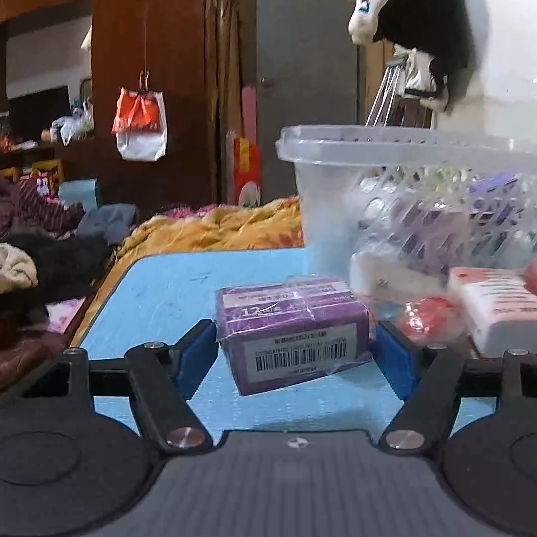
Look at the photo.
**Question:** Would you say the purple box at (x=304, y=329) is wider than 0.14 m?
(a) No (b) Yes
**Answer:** a

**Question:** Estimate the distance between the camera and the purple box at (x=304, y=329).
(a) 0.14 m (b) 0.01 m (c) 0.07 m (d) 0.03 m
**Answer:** a

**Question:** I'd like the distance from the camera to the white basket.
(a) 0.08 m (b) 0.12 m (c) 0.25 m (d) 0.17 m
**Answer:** c

